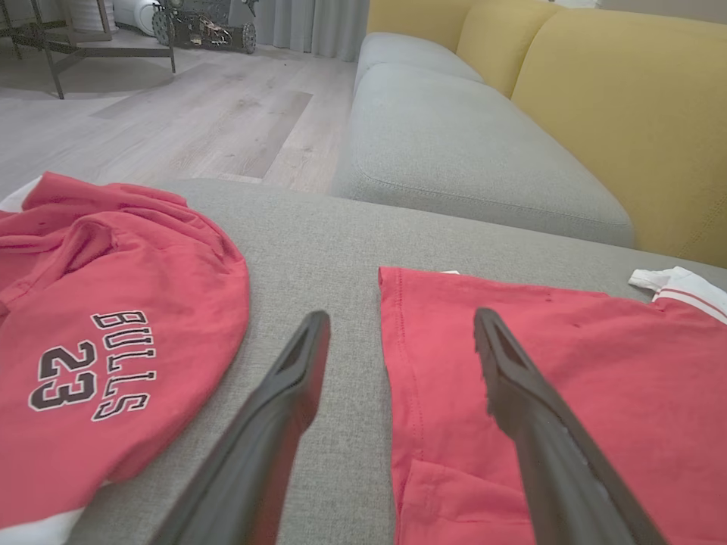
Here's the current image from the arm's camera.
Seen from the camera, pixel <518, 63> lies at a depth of 1460 millimeters.
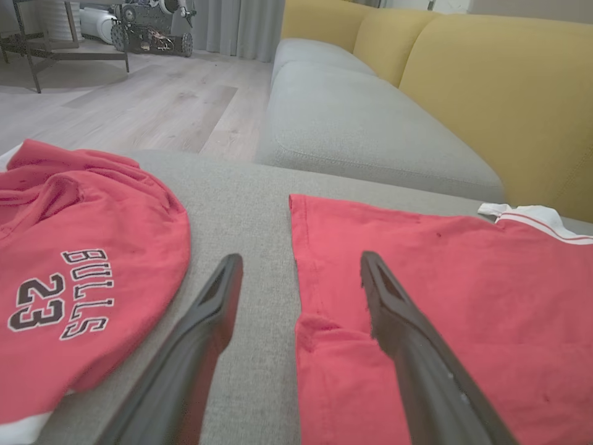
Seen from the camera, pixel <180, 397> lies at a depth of 60 millimeters.
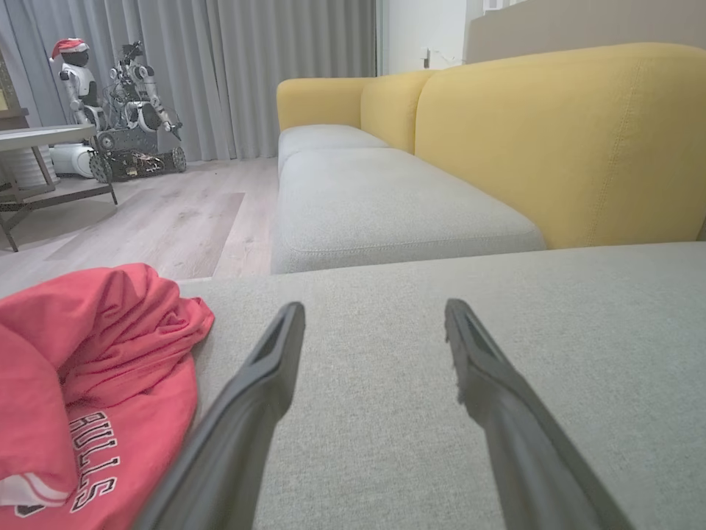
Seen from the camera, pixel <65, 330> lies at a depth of 236 millimeters.
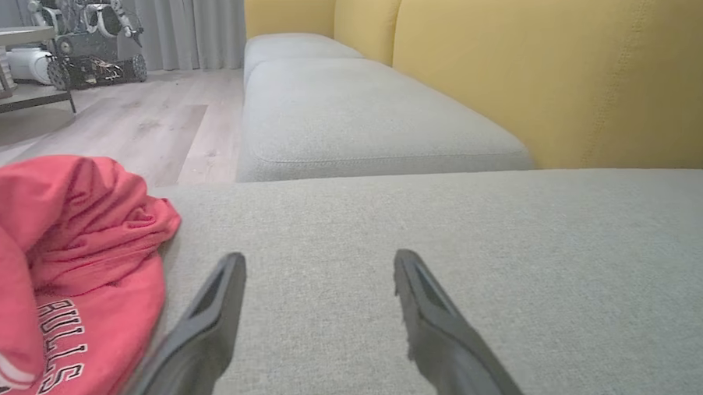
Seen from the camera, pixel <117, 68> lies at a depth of 2825 millimeters.
